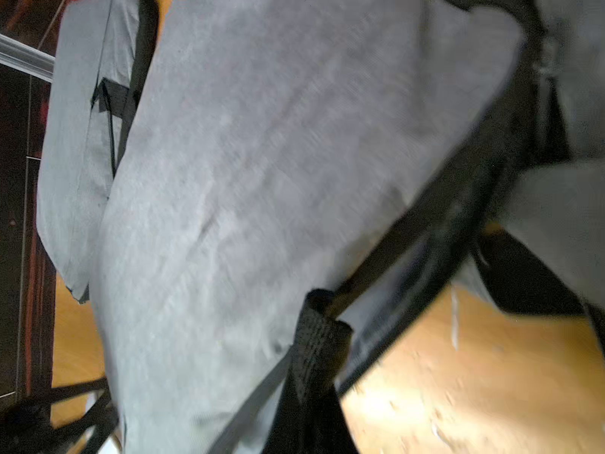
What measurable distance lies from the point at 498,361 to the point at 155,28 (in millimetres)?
425

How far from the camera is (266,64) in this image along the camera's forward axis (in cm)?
14.9

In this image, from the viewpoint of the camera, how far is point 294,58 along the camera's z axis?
13.8 centimetres

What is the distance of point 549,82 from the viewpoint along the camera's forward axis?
0.097 meters

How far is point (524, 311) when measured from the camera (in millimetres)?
112

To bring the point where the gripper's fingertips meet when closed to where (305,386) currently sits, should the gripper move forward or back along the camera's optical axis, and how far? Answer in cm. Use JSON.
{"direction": "back", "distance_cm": 2.1}

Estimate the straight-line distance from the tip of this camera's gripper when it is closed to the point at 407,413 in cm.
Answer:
8.2

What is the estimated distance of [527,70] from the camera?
9.7cm

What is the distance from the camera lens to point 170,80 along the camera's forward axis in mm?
212

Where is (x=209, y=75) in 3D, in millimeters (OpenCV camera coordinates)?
(-67, -101, 180)

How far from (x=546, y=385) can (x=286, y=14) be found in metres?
0.209

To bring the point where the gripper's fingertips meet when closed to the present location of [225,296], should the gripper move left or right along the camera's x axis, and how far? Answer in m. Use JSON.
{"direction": "left", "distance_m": 0.044}

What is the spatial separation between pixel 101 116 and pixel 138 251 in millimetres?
235

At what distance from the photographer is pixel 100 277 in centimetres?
26.7

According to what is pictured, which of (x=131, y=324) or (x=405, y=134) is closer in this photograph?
(x=405, y=134)

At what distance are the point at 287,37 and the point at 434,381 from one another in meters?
0.187

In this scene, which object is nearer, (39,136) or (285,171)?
(285,171)

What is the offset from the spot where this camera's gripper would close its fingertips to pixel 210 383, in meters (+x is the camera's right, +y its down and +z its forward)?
(-0.053, 0.035, 0.053)

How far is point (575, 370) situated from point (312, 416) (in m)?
0.112

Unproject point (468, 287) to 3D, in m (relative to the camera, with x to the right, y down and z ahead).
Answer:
(0.079, 0.027, 0.124)

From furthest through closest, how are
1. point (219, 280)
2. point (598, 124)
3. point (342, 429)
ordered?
point (219, 280), point (598, 124), point (342, 429)

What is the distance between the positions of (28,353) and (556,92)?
894 millimetres

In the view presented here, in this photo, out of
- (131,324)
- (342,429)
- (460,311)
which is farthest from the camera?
(131,324)

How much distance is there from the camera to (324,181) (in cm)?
12.1

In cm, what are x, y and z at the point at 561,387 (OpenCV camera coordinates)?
(10.5, 6.1, 10.5)

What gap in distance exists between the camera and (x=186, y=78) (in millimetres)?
198
